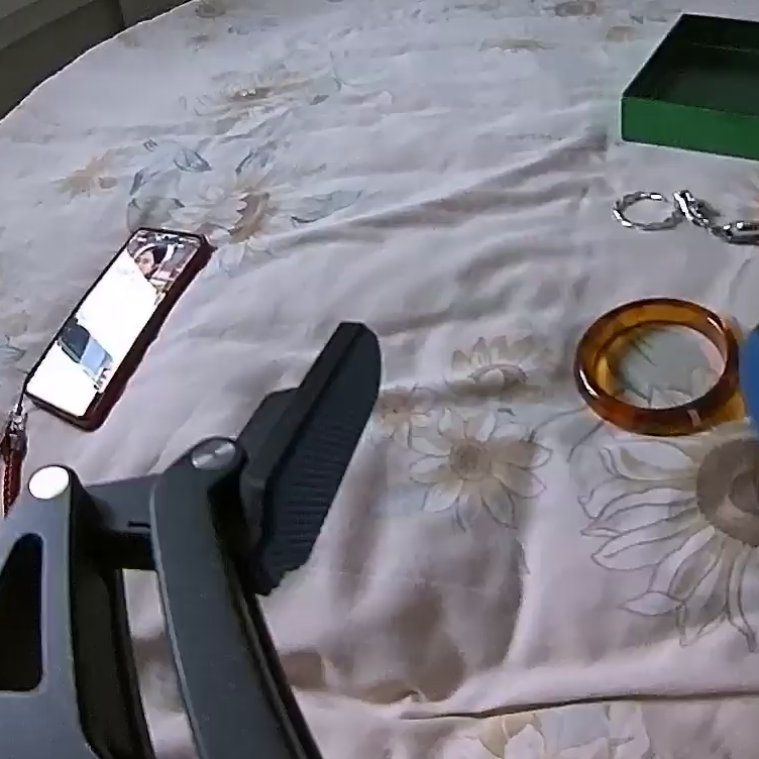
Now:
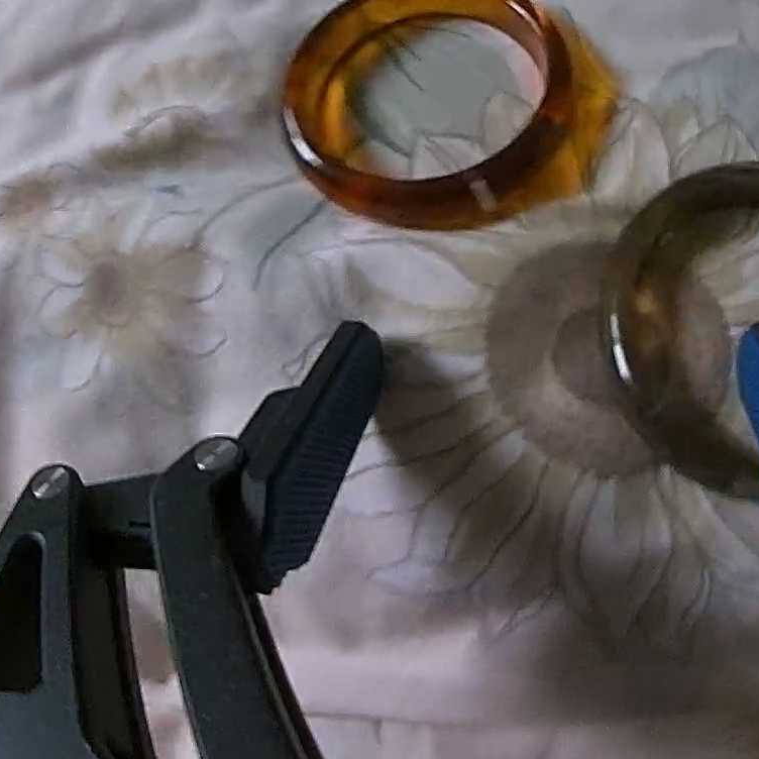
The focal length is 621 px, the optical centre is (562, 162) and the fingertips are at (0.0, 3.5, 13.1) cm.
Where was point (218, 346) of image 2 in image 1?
[541, 492]
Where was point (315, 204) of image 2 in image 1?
[598, 422]
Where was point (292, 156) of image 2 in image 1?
[582, 395]
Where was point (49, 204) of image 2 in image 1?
[413, 410]
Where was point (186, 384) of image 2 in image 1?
[515, 511]
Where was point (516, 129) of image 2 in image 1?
[709, 385]
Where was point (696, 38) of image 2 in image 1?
out of view
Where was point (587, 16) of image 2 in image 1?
[746, 321]
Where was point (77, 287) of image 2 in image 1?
[442, 457]
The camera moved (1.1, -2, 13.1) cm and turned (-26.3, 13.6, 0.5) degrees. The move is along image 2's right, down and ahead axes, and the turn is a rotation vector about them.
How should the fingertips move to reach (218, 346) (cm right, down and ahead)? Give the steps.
In image 1: (541, 492)
Lens distortion: too large to triangulate
Depth ≈ 11.6 cm
Right of the camera ≈ -7.5 cm
Down from the camera ≈ 4.0 cm
Offset = (right, down, depth) - fingertips = (-7.5, 4.0, 11.6) - (0.0, 3.5, 13.1) = (-7.5, 0.5, -1.5) cm
Would the fingertips close on that exact spot? no
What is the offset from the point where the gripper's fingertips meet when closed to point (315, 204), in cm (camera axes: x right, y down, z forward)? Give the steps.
In image 1: (598, 422)
Lens distortion: too large to triangulate
Depth ≈ 13.7 cm
Right of the camera ≈ -5.8 cm
Down from the camera ≈ 1.0 cm
Offset = (right, down, depth) - fingertips = (-5.8, 1.0, 13.7) - (0.0, 3.5, 13.1) = (-5.8, -2.5, 0.6) cm
Would the fingertips close on that exact spot? no
